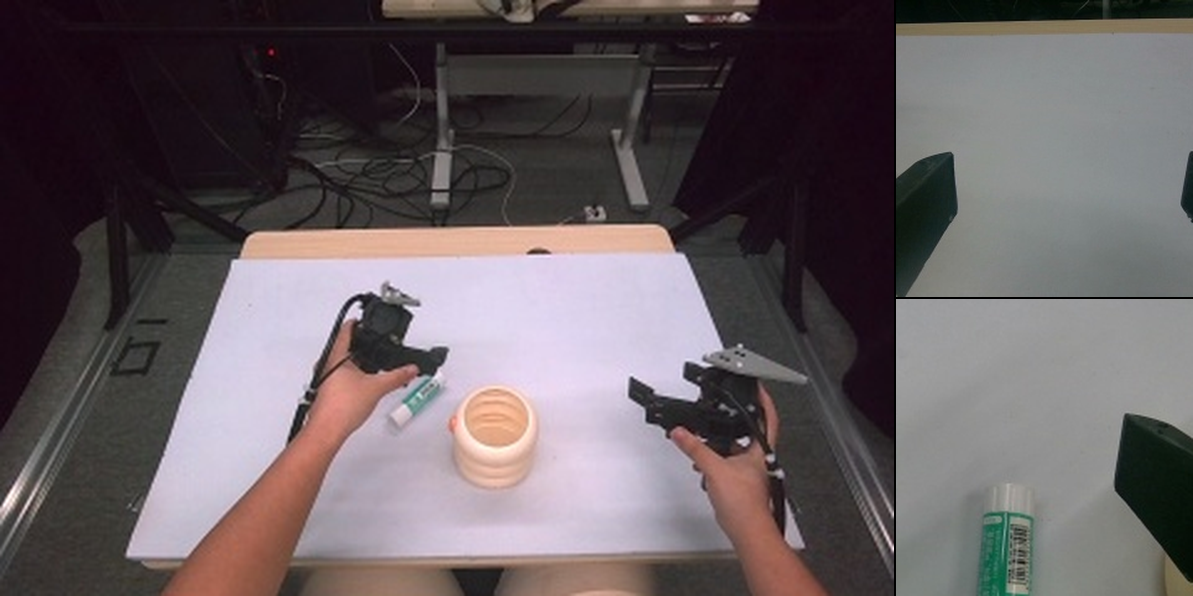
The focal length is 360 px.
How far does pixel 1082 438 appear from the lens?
21.9cm

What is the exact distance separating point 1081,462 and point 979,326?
115 mm

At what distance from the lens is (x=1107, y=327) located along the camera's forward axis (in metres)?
0.259

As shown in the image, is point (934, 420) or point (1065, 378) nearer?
point (934, 420)

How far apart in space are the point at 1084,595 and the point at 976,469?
0.277 ft

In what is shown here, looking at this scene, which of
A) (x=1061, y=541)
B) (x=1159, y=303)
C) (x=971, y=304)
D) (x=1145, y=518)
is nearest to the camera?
(x=1145, y=518)

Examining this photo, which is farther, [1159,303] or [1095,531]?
[1159,303]

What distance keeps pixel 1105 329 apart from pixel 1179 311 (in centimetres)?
6.3

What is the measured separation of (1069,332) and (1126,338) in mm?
41

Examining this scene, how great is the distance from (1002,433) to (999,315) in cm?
9.1

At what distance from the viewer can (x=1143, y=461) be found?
102 mm

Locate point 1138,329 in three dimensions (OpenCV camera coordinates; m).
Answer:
(0.065, -0.085, 0.264)

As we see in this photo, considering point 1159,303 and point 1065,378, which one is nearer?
point 1065,378

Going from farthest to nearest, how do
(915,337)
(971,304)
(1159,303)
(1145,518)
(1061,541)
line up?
(1159,303) > (971,304) > (915,337) > (1061,541) > (1145,518)

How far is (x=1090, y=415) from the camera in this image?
22.7 centimetres

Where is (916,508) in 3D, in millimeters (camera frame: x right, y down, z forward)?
(-68, 33, 180)

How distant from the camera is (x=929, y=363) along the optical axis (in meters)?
0.217

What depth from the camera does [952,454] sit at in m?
0.196

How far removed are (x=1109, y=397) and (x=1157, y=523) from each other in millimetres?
146

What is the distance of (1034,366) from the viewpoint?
23.2 cm

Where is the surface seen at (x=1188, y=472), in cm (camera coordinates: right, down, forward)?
(3.2, 0.6, 8.7)

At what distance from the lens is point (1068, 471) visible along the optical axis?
20.9 centimetres

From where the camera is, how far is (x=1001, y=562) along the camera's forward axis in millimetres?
159
